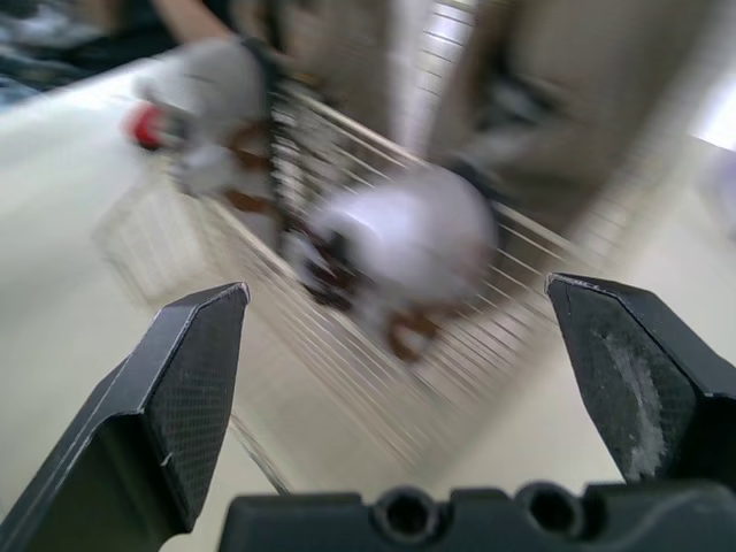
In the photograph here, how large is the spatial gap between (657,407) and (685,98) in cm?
12.1

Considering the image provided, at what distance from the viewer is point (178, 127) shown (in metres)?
0.23

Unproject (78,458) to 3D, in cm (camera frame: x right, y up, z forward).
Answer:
(-3.5, -2.2, 5.4)

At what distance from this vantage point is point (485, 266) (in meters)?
0.17

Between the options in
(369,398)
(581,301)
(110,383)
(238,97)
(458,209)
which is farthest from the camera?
(369,398)

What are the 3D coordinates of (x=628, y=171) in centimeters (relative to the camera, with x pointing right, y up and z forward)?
(9.3, 3.8, 15.8)

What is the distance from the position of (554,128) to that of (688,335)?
10.2cm

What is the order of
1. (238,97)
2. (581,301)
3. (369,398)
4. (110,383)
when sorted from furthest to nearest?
(369,398) > (238,97) > (581,301) > (110,383)

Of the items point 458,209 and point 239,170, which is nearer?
point 458,209

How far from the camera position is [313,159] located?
0.30 m

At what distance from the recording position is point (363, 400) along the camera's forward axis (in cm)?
33.0

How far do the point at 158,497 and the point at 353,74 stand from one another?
0.723 ft

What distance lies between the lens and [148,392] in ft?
0.20

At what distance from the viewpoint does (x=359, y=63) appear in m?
0.23

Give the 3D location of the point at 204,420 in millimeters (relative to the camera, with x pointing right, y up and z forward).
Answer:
(-28, -25, 77)

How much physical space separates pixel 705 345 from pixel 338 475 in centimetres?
26.8

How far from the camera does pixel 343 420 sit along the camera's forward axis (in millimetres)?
322

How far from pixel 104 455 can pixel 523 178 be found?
0.502ft

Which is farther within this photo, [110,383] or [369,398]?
[369,398]

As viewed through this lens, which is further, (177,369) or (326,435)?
(326,435)

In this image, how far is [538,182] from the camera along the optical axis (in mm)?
165

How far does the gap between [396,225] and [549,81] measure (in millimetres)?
67

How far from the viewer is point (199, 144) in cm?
23.5
